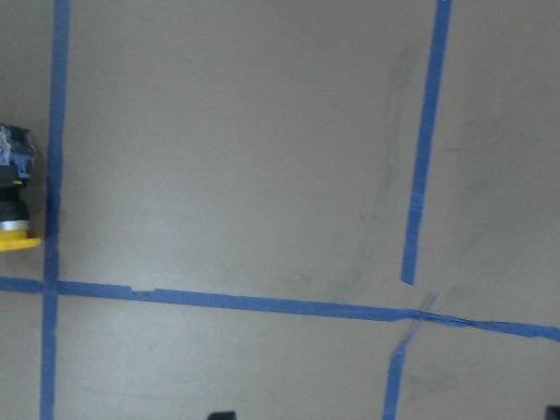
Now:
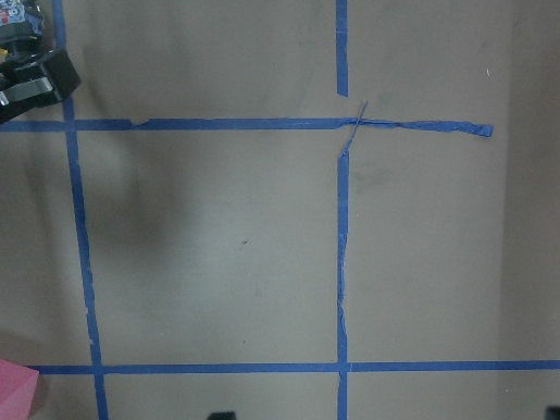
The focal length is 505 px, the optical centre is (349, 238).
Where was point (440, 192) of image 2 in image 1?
[512, 407]
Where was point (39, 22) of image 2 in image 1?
[29, 160]
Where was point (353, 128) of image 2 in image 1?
[415, 323]
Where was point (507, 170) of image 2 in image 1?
out of view
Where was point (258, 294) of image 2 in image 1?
out of view
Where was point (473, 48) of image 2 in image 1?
out of view
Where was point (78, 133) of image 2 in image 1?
[60, 297]
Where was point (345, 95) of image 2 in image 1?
[410, 283]
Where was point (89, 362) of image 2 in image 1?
out of view
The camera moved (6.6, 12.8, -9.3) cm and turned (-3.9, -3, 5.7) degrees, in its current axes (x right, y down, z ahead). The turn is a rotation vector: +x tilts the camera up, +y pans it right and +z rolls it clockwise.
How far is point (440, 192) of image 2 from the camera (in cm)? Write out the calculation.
In image 1: (512, 407)
Lens distortion: small
Without the rotation = (512, 407) rotated by (3.9, 3, -5.7) degrees = (553, 354)
Disparity in y = 354 − 192 = 162 px
Pixels from centre = 354 − 238 = 116 px
Depth = (focal length × move down − pixels from centre × move ahead) / disparity = (505 × 12.8 − 116 × (-9.3)) / 162 = (6464 − (-1078.8)) / 162 = 7542.8 / 162 = 46.6 cm
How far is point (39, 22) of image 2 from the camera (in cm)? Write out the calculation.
In image 1: (29, 160)
Lens distortion: small
Without the rotation = (29, 160) rotated by (3.9, 3, -5.7) degrees = (54, 158)
Disparity in y = 158 − 22 = 136 px
Pixels from centre = 158 − 238 = -80 px
Depth = (focal length × move down − pixels from centre × move ahead) / disparity = (505 × 12.8 − (-80) × (-9.3)) / 136 = (6464 − 744) / 136 = 5720 / 136 = 42.1 cm
